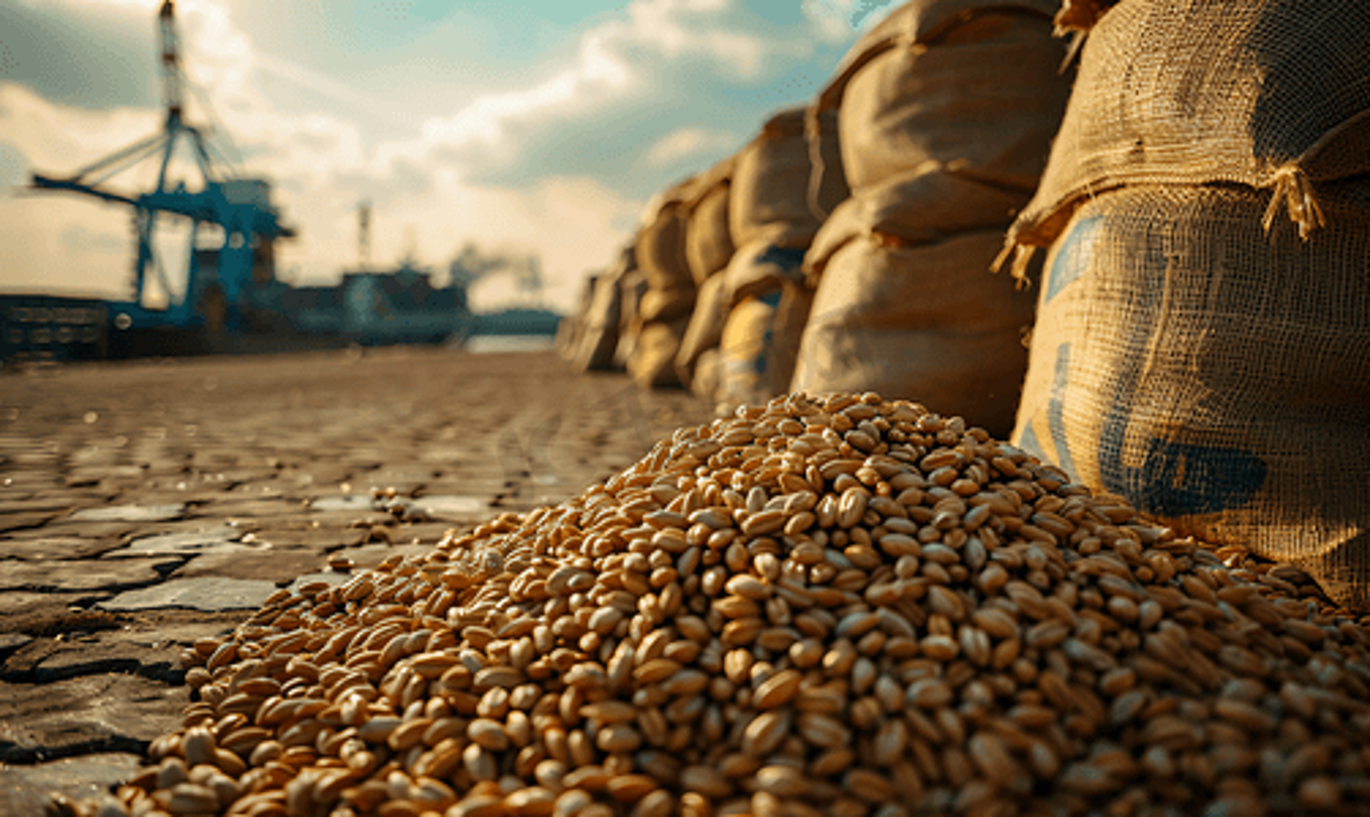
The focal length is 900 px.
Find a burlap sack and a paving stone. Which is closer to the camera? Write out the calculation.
Burlap sack: at (919, 328), depth ≈ 153.6 cm
Paving stone: at (194, 595), depth ≈ 101.6 cm
Compare the depths: 101.6 < 153.6
Answer: paving stone
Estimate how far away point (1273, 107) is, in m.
0.875
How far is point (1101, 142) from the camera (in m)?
1.037
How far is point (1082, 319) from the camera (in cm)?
101.5
